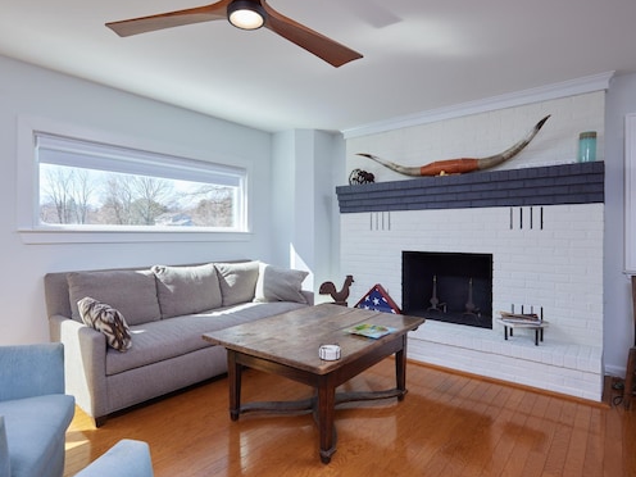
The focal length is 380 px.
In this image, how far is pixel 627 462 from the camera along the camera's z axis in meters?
2.08

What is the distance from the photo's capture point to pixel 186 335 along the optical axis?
8.96 feet

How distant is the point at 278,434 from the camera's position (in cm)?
224

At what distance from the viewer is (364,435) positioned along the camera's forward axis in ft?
7.37

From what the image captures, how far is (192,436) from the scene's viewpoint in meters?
2.19

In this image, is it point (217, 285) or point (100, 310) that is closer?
point (100, 310)

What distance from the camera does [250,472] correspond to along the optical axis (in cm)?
187

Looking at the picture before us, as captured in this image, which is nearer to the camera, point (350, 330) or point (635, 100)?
point (350, 330)

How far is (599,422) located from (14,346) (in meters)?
3.34

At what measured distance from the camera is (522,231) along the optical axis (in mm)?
3441

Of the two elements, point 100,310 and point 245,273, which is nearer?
point 100,310

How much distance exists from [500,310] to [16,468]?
354 cm

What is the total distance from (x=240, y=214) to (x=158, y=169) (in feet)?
3.72

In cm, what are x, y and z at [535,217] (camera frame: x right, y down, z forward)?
(186, -18, 338)

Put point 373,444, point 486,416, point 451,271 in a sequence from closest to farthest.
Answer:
point 373,444, point 486,416, point 451,271

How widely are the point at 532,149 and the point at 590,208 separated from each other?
0.71 meters

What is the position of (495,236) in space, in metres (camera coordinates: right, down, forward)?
(1.62, -0.02, 3.57)

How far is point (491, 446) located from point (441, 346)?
4.28ft

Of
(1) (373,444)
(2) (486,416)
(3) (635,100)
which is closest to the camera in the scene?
(1) (373,444)

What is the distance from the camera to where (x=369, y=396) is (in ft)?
8.77

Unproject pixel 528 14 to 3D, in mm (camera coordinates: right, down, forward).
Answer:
(1192, -1270, 2226)

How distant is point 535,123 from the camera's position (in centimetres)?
349

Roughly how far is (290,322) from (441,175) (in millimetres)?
2213
